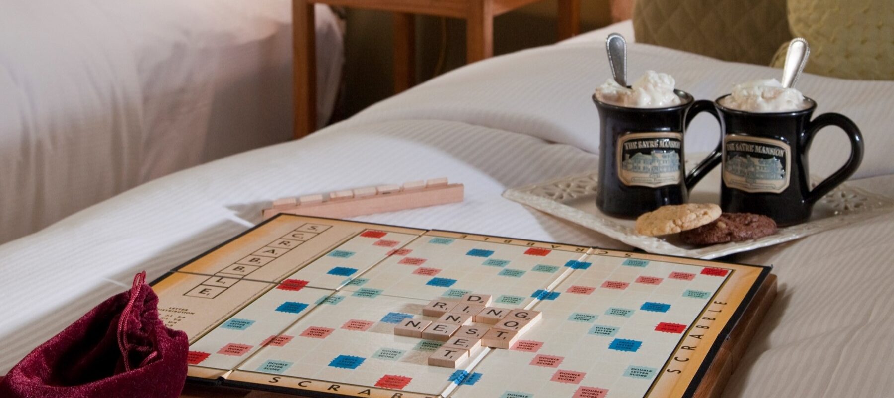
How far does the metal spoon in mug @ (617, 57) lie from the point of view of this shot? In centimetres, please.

About 129.2 centimetres.

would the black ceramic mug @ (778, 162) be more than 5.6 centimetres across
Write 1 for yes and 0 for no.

1

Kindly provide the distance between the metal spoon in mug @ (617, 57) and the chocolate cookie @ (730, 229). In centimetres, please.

About 19.1 centimetres.

